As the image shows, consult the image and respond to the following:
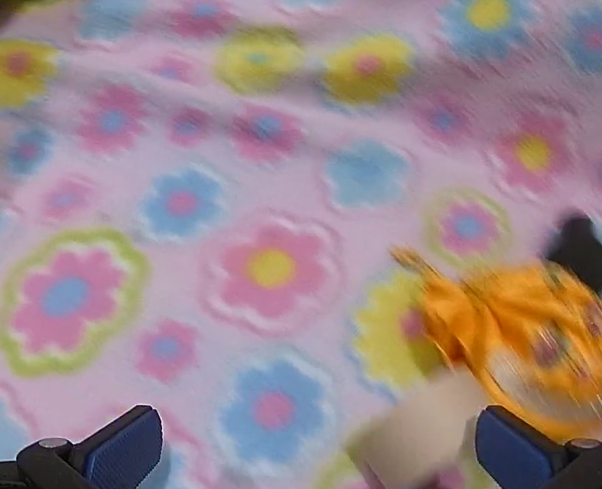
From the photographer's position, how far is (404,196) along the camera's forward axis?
274 mm

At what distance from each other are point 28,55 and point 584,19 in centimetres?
33.2

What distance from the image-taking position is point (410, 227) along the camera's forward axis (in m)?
0.262

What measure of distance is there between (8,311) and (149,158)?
0.111 metres

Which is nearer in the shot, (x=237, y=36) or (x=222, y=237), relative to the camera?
(x=222, y=237)

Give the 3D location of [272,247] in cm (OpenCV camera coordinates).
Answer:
(-1.3, 0.1, 24.8)

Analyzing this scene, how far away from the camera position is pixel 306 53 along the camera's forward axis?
0.307 m

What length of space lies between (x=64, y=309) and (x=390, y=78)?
0.219 meters

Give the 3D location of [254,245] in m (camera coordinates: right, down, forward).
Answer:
(-0.022, 0.000, 0.248)

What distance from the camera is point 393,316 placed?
22.5 centimetres

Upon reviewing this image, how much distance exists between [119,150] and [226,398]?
15.4cm

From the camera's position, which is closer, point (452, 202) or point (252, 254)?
point (252, 254)

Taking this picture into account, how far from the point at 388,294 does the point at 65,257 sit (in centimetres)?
15.3

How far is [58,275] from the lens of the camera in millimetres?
223

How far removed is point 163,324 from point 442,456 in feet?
0.413

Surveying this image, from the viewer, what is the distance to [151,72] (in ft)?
0.948

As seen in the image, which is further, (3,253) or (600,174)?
(600,174)

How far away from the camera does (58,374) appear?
7.69 inches

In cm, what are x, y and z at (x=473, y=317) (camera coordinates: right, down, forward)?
(6.4, 2.7, 18.4)

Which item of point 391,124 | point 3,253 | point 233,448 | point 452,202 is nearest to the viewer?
point 233,448

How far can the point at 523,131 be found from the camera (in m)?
0.293

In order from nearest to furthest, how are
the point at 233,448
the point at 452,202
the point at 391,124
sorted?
the point at 233,448
the point at 452,202
the point at 391,124

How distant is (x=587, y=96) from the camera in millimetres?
275
